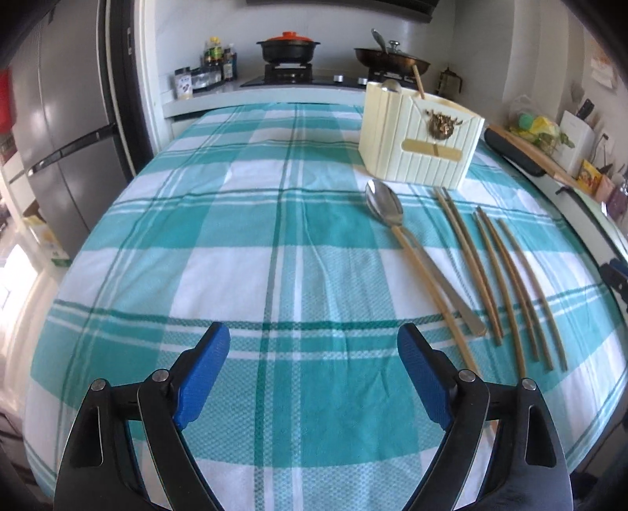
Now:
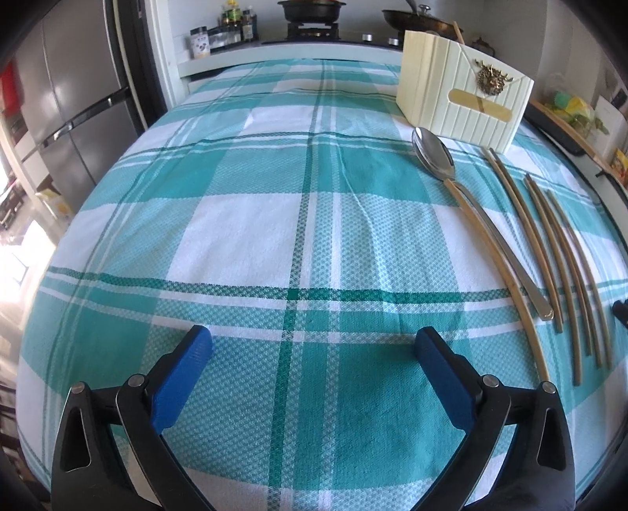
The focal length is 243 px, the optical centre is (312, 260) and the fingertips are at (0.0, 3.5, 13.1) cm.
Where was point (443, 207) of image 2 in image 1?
[388, 250]
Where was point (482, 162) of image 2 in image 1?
[432, 202]
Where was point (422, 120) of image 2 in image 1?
[378, 170]
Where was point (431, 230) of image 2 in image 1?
[375, 272]
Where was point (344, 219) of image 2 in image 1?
[305, 268]
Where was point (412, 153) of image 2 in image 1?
[365, 203]
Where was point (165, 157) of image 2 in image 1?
[156, 207]
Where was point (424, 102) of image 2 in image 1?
[380, 153]
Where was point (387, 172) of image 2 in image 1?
[342, 224]
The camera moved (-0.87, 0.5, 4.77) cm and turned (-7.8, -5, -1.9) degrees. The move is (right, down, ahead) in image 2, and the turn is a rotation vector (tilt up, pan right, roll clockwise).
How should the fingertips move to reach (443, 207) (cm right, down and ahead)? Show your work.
Match in image 1: (388, 250)
Lens distortion: too large to triangulate
Estimated depth ≈ 16.3 cm
Right of the camera ≈ 10.1 cm
Down from the camera ≈ -4.0 cm
Offset = (right, down, depth) - fingertips = (10.1, -4.0, 16.3) - (0.0, 3.5, 13.1) = (10.1, -7.5, 3.2) cm
Would the fingertips close on that exact spot? no
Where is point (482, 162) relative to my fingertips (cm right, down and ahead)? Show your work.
Match in image 1: (432, 202)
Lens distortion: too large to triangulate
Estimated depth ≈ 21.1 cm
Right of the camera ≈ 19.6 cm
Down from the camera ≈ -11.3 cm
Offset = (right, down, depth) - fingertips = (19.6, -11.3, 21.1) - (0.0, 3.5, 13.1) = (19.6, -14.8, 8.0) cm
Would the fingertips close on that exact spot? no
